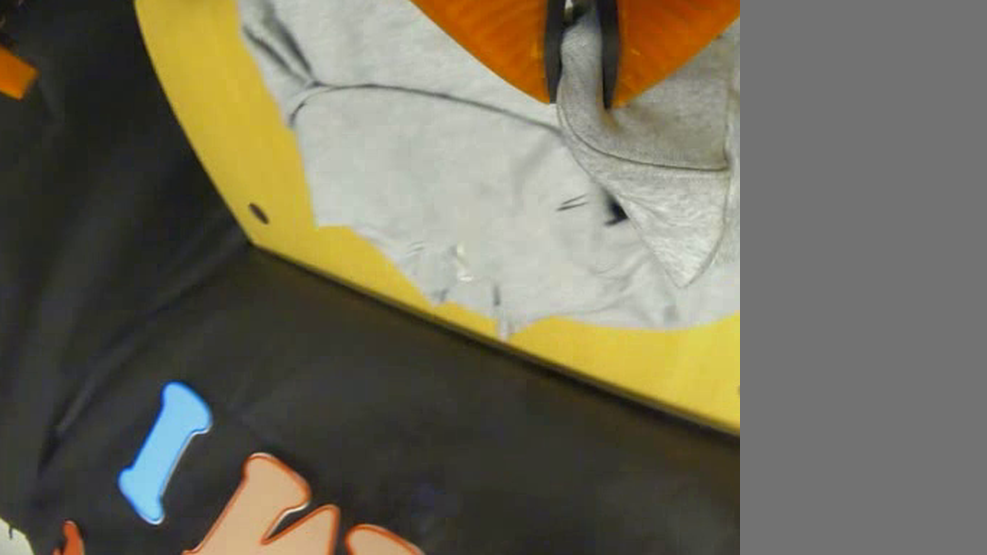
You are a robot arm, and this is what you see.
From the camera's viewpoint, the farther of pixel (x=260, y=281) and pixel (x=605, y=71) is pixel (x=260, y=281).
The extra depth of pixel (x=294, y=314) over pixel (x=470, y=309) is 0.216 m.
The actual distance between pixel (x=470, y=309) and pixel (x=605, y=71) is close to 0.474 m.
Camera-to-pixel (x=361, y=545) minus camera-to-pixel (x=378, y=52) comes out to 0.130 m.
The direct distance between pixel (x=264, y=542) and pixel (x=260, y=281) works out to 0.519 m.
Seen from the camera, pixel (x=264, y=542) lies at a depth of 0.504 m.
